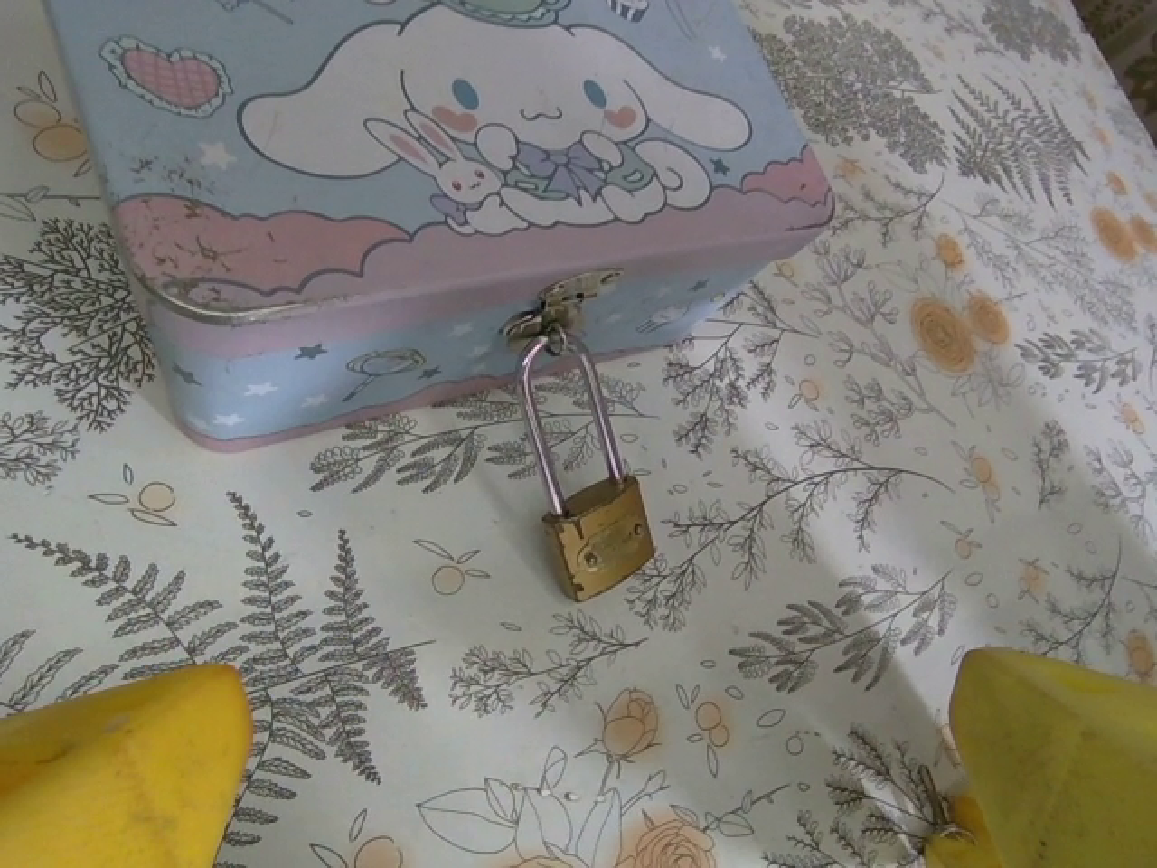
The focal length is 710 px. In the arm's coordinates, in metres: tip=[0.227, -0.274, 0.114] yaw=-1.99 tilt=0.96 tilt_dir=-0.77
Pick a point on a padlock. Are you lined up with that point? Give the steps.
Padlock: at (597, 537)
Going straight down, the gripper lands at: (421, 723)
Error right in the image ≈ 0.039 m
Error up in the image ≈ 0.047 m
Image right, in the arm's axes = (cos(yaw), sin(yaw)) = (cos(-1.99), sin(-1.99)) = (-0.407, -0.913)
Image up, in the arm's axes = (-sin(yaw), cos(yaw)) = (0.913, -0.407)
Move = error right × image right + error up × image up = 0.039 × (-0.407, -0.913) + 0.047 × (0.913, -0.407) = (0.027, -0.055) m
New position = tip + move = (0.227, -0.274) + (0.027, -0.055) = (0.254, -0.329) m
Distance to move = √(0.027² + (-0.055)²) = 0.061 m
Lined up (within 0.02 m)? 0.061 ≥ 0.02, so no
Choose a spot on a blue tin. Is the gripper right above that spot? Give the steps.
Blue tin: at (452, 235)
Going straight down, the gripper lands at: (421, 723)
Error right in the image ≈ -0.020 m (as if seen from straight overhead; perspective puts the point's pixel right of the landing spot)
Error up in the image ≈ 0.086 m
Image right, in the arm's axes = (cos(yaw), sin(yaw)) = (cos(-1.99), sin(-1.99)) = (-0.407, -0.913)
Image up, in the arm's axes = (-sin(yaw), cos(yaw)) = (0.913, -0.407)
Move = error right × image right + error up × image up = -0.020 × (-0.407, -0.913) + 0.086 × (0.913, -0.407) = (0.087, -0.017) m
New position = tip + move = (0.227, -0.274) + (0.087, -0.017) = (0.314, -0.291) m
Distance to move = √(0.087² + (-0.017)²) = 0.089 m
Lined up (within 0.02 m)? 0.089 ≥ 0.02, so no
